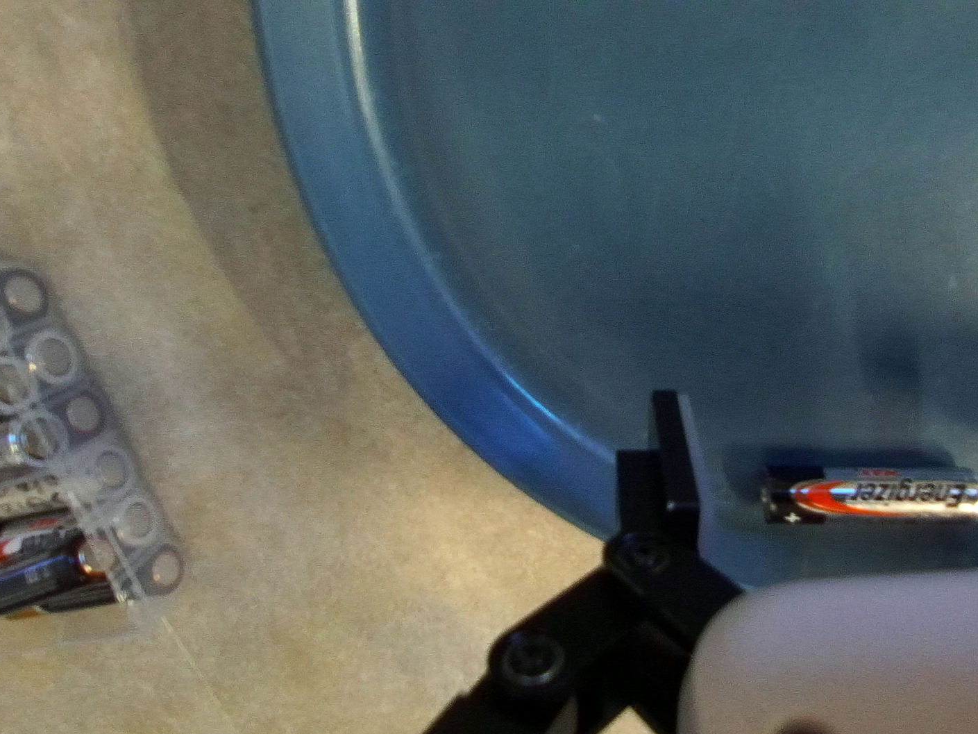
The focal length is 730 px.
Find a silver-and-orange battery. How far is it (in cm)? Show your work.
Location: (812, 496)
Edges: (872, 468), (872, 521)
Apparent span = 521 - 468 = 53 px
Real span ≈ 1.3 cm
Distance from the camera = focal length · real span / apparent span = 730 · 1.3 / 53 = 17.9 cm
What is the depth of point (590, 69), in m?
0.15
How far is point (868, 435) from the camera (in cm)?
17.8
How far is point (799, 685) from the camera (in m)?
0.07
